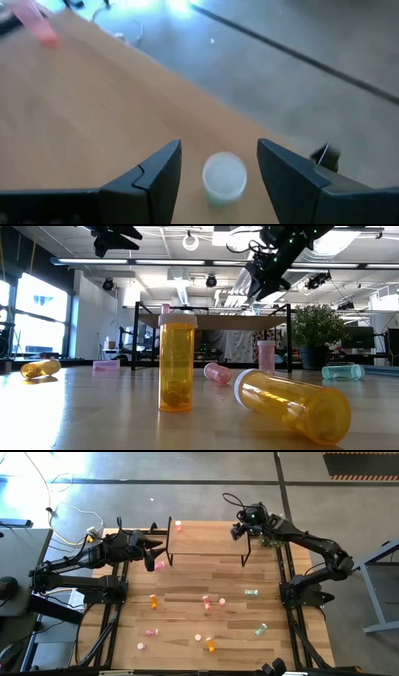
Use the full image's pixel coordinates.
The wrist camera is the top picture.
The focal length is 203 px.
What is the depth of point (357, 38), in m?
1.773
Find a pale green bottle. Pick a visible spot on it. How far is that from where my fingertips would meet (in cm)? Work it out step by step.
Where the fingertips would meet: at (223, 146), depth ≈ 10.9 cm
Pale green bottle: at (224, 178), depth ≈ 11.9 cm
Forward = object depth − fingertip depth = 11.9 − 10.9 = 1.0 cm
Right of the fingertips ≈ 0.2 cm
Down from the fingertips ≈ 2.0 cm
Straight-line distance = √(forward² + right² + down²) = √(1.0² + 0.2² + 2.0²) = 2.2 cm
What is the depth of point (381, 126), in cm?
133.5
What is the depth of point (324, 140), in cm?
127.6
